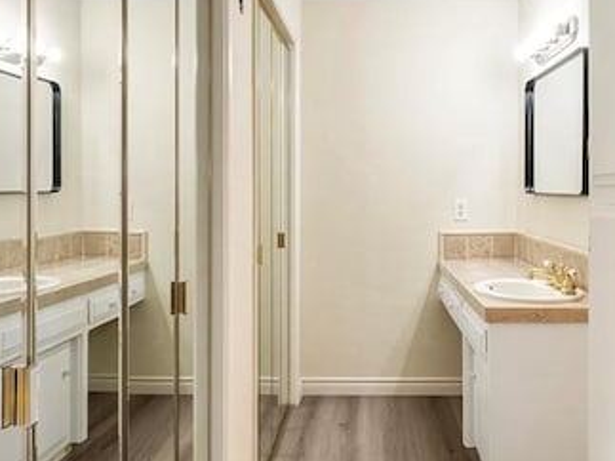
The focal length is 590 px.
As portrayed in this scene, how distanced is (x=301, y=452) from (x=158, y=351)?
5.76 ft

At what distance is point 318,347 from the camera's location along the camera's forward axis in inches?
147

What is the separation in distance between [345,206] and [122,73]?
99.4 inches

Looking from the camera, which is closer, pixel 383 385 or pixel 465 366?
pixel 465 366

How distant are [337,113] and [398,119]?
38 cm

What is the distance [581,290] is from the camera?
2.42 meters

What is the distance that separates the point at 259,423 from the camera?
271cm

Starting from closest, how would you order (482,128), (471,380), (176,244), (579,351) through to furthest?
(176,244)
(579,351)
(471,380)
(482,128)

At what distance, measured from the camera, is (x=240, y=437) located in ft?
6.73

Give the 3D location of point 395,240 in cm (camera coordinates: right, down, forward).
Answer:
(55, 6, 362)

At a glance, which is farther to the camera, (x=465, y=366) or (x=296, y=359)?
(x=296, y=359)

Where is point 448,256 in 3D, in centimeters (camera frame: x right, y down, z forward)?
(88, 16, 357)

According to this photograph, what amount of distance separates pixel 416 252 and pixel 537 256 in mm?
782

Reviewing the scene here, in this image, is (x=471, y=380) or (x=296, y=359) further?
(x=296, y=359)

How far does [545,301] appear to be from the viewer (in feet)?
7.26

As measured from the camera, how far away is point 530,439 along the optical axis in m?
2.15

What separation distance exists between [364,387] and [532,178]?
1.64 m

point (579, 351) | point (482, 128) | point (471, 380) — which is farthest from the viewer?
point (482, 128)

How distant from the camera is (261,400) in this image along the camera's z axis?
2.78m

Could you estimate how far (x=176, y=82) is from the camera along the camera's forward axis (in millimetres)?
1495

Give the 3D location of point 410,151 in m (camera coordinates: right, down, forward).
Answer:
(0.64, -0.49, 3.58)

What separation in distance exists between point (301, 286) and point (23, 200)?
9.41 ft

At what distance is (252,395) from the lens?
2271 millimetres
